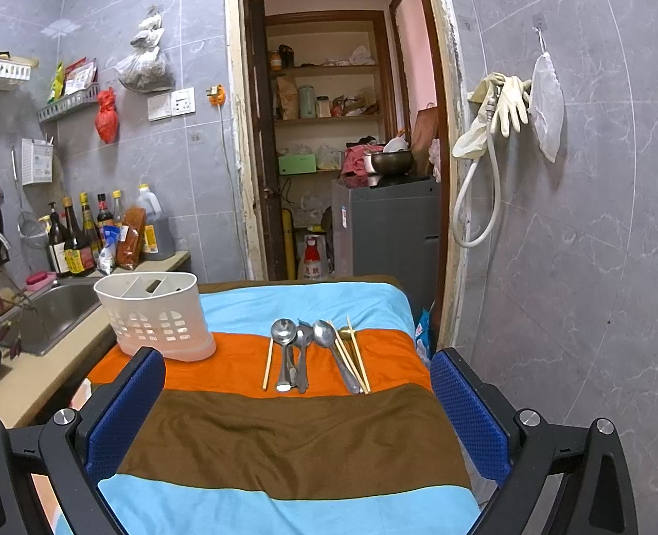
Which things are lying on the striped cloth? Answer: Metal spoons, chopsticks and a white plastic basket
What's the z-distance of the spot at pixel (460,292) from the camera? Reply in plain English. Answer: About 1.127 m from the camera.
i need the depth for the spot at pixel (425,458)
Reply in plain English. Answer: Somewhere near 0.276 m.
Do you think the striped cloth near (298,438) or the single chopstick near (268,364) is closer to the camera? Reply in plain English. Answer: It looks like the striped cloth is nearer.
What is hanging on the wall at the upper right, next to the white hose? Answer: A pair of pale rubber gloves is hanging there.
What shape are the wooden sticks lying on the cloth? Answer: They are long, thin and straight.
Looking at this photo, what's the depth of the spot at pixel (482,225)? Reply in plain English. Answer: Close to 1.029 m.
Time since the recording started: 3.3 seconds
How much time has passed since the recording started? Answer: 3.3 seconds have passed since the recording started.
